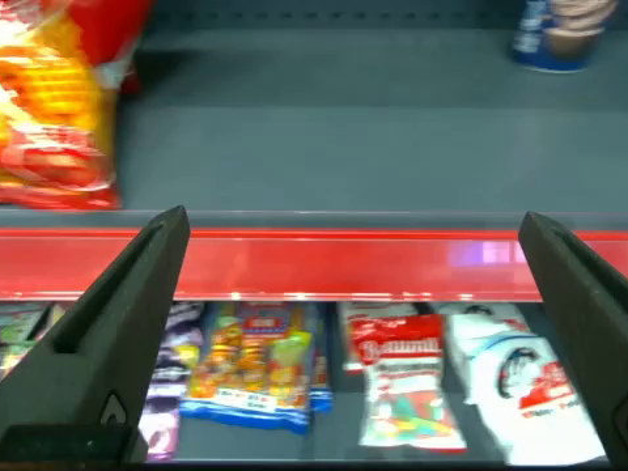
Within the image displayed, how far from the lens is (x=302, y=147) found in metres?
0.271

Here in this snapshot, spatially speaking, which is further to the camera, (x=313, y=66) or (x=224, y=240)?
(x=313, y=66)

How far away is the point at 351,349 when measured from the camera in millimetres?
572

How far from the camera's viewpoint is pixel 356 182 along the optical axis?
0.797 ft

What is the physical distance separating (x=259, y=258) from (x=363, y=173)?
0.079 meters

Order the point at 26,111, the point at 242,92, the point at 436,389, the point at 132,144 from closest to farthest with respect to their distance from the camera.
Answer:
the point at 26,111, the point at 132,144, the point at 242,92, the point at 436,389

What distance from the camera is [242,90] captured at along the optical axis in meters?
0.331

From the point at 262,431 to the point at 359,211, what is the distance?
389 mm

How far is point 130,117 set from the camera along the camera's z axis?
30.3 cm

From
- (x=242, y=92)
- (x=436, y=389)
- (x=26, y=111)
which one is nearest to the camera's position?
(x=26, y=111)

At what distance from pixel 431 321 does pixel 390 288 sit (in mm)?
390

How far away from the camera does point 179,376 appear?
0.555 m

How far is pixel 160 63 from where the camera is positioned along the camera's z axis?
36.8 centimetres

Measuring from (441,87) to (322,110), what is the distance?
100mm

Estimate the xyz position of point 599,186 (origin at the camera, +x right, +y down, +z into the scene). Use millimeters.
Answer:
(162, -28, 239)

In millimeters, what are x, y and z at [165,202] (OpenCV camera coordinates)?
(-78, -17, 230)

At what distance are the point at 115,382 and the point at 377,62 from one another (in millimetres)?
348

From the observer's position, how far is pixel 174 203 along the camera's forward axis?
229 millimetres

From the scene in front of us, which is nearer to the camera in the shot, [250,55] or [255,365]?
[250,55]

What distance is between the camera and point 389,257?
0.716 ft

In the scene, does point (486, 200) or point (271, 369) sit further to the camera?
point (271, 369)

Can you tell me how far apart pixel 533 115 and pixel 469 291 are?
0.154m

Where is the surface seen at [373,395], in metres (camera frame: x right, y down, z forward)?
(0.074, 0.199, 0.527)
